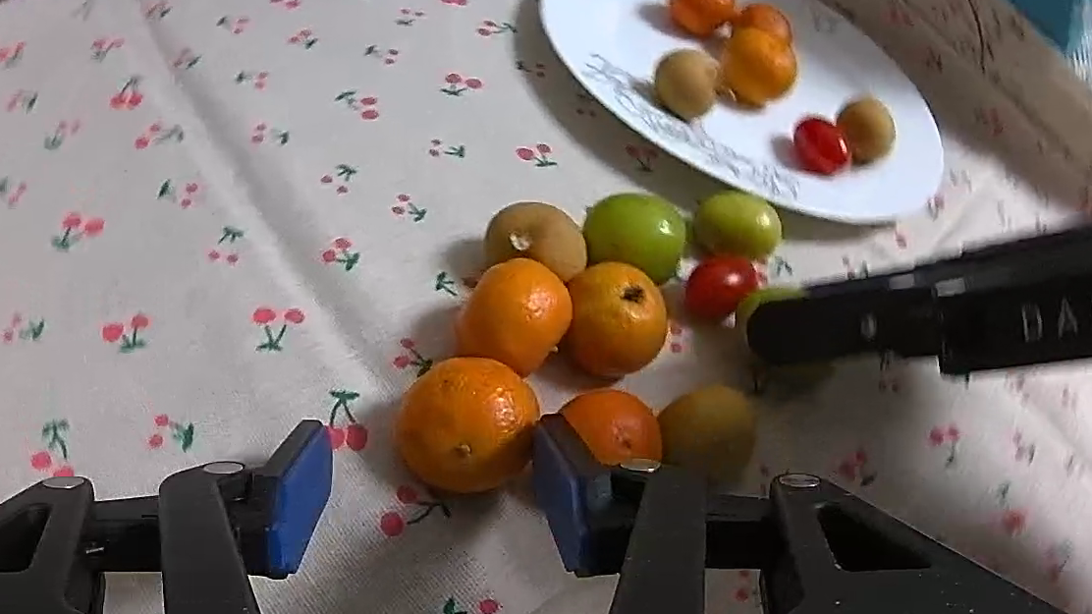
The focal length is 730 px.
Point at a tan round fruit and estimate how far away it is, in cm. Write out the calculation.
Location: (525, 230)
Endpoints: (486, 228), (586, 249)
Span in the image = √((586 − 486)² + (249 − 228)²) = 102 px
Real span ≈ 2.9 cm
Depth = focal length × real span ÷ span in the image = 730 × 2.9 ÷ 102 = 20.8 cm
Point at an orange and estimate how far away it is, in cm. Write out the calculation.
Location: (465, 420)
Endpoints: (451, 491), (481, 358)
Span in the image = √((481 − 451)² + (491 − 358)²) = 136 px
Real span ≈ 3.2 cm
Depth = focal length × real span ÷ span in the image = 730 × 3.2 ÷ 136 = 17.2 cm
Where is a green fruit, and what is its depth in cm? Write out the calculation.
Location: (640, 230)
Endpoints: (585, 218), (683, 248)
Span in the image = √((683 − 585)² + (248 − 218)²) = 102 px
Real span ≈ 3.2 cm
Depth = focal length × real span ÷ span in the image = 730 × 3.2 ÷ 102 = 22.9 cm
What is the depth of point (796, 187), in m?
0.254
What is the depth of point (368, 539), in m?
0.167
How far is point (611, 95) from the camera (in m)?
0.270
